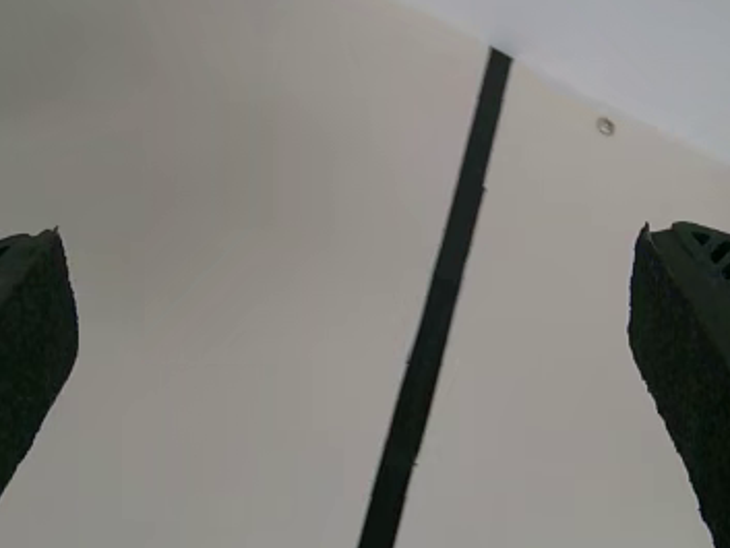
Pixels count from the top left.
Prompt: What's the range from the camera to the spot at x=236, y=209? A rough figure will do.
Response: Depth: 44 centimeters.

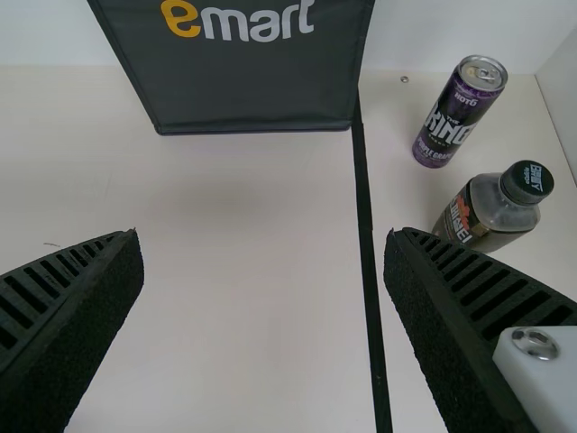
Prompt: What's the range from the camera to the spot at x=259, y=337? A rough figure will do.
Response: Depth: 41 centimeters.

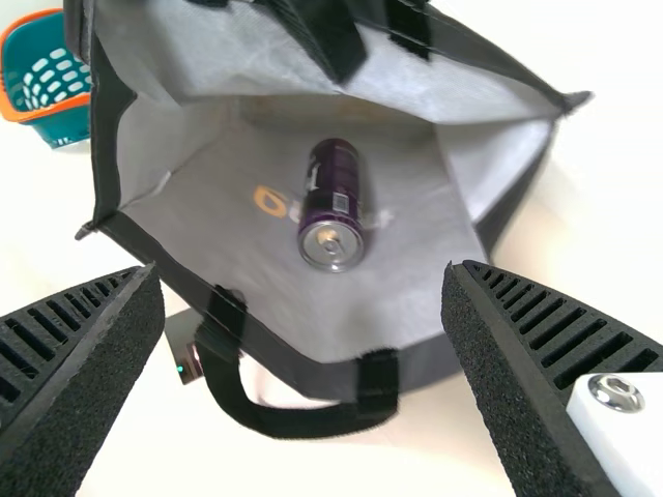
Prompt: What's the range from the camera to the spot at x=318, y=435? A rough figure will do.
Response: Depth: 32 centimeters.

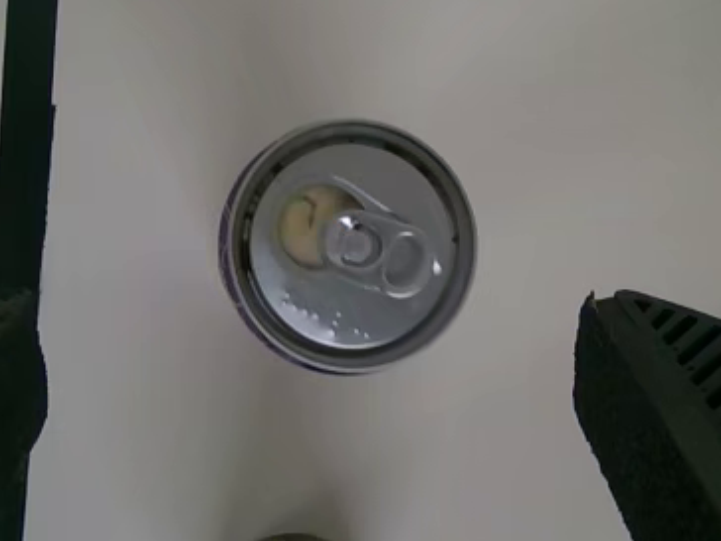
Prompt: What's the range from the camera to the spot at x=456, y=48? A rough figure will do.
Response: Depth: 33 centimeters.

